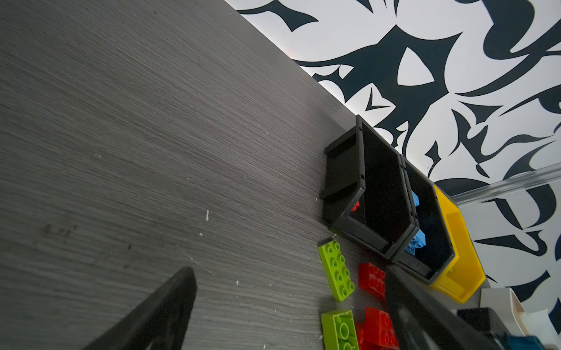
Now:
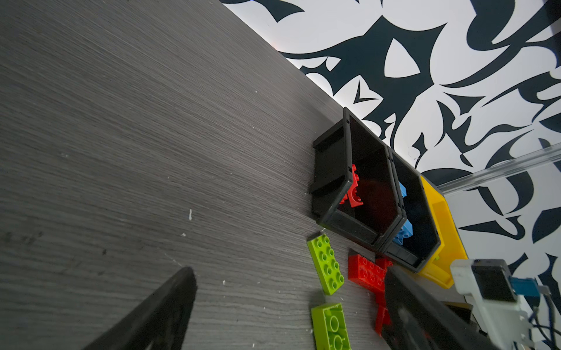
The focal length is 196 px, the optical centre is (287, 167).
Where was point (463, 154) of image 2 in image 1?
[479, 164]
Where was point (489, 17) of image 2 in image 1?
[507, 26]
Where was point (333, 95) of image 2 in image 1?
[345, 102]
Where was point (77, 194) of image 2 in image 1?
[108, 192]
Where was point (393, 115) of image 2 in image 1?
[405, 123]
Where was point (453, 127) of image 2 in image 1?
[468, 136]
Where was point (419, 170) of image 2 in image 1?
[432, 179]
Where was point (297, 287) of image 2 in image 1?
[307, 291]
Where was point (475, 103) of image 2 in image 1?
[492, 113]
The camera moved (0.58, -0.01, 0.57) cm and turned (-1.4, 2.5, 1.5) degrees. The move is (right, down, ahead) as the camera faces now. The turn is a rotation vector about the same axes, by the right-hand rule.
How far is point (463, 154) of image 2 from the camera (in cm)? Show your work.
In image 1: (479, 164)
Lens distortion: small
Without the rotation = (479, 164) rotated by (1.4, -2.5, -1.5) degrees = (463, 155)
Parallax in y = 155 - 154 = 1 px, too small to triangulate
Estimated depth ~ 69.6 cm
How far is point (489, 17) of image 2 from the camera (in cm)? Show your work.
In image 1: (507, 26)
Lens distortion: small, but non-square pixels can throw off triangulation
Estimated depth ~ 39.9 cm
